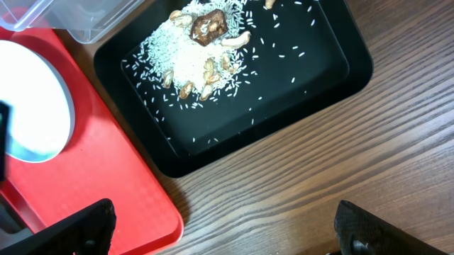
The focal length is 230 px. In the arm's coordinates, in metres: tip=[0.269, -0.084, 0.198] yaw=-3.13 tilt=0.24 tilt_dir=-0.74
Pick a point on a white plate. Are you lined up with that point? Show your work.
White plate: at (35, 94)
Going straight down, the gripper lands at: (254, 112)
Offset right in the image ≈ -0.333 m
Offset up in the image ≈ 0.013 m
Image right, in the arm's axes = (cos(yaw), sin(yaw)) = (cos(-3.13), sin(-3.13)) = (-1.000, -0.012)
Image up, in the arm's axes = (-sin(yaw), cos(yaw)) = (0.012, -1.000)
Move = offset right × image right + offset up × image up = -0.333 × (-1.000, -0.012) + 0.013 × (0.012, -1.000) = (0.333, -0.009) m
New position = tip + move = (0.269, -0.084) + (0.333, -0.009) = (0.602, -0.093) m
Distance to move = √(0.333² + (-0.009)²) = 0.333 m
Lined up (within 0.02 m)? 0.333 ≥ 0.02, so no
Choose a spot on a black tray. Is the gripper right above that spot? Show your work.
Black tray: at (331, 71)
Going straight down, the gripper lands at: (254, 112)
Offset right in the image ≈ 0.086 m
Offset up in the image ≈ 0.051 m
Image right, in the arm's axes = (cos(yaw), sin(yaw)) = (cos(-3.13), sin(-3.13)) = (-1.000, -0.012)
Image up, in the arm's axes = (-sin(yaw), cos(yaw)) = (0.012, -1.000)
Move = offset right × image right + offset up × image up = 0.086 × (-1.000, -0.012) + 0.051 × (0.012, -1.000) = (-0.085, -0.052) m
New position = tip + move = (0.269, -0.084) + (-0.085, -0.052) = (0.184, -0.136) m
Distance to move = √((-0.085)² + (-0.052)²) = 0.100 m
Lined up (within 0.02 m)? 0.100 ≥ 0.02, so no
